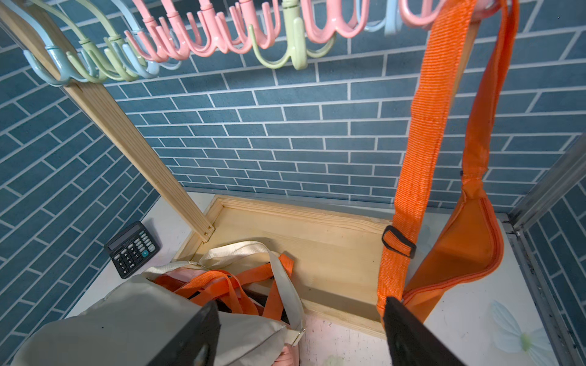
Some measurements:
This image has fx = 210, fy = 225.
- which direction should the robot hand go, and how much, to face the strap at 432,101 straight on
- Pointing the fingers straight at the strap at 432,101 calls for a shift of 8.6 centimetres right and 7.6 centimetres up.
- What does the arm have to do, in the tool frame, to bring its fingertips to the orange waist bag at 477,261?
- Measured from the fingertips in the end effector's frame, the orange waist bag at 477,261 lies 25.3 centimetres right, 12.5 centimetres down and 15.6 centimetres forward.
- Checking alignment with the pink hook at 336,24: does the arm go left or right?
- To reach the pink hook at 336,24, the hand has to go right.
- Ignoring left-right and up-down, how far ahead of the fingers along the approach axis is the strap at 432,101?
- Looking down the gripper's axis, the fingertips are behind the strap at 432,101 by 8.0 centimetres.
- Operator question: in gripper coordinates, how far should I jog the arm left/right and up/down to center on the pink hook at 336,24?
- Aligning the claw with the pink hook at 336,24 in the end effector's frame takes 3.2 centimetres right and 12.6 centimetres up.
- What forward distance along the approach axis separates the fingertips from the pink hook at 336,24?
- Counting only the direction the gripper points, the pink hook at 336,24 is ahead of the jaw tips by 14.9 centimetres.
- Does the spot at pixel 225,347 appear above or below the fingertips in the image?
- The spot at pixel 225,347 appears below the fingertips in the image.
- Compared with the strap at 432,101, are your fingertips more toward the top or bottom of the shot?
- The fingertips are nearer the bottom of the shot than the strap at 432,101.
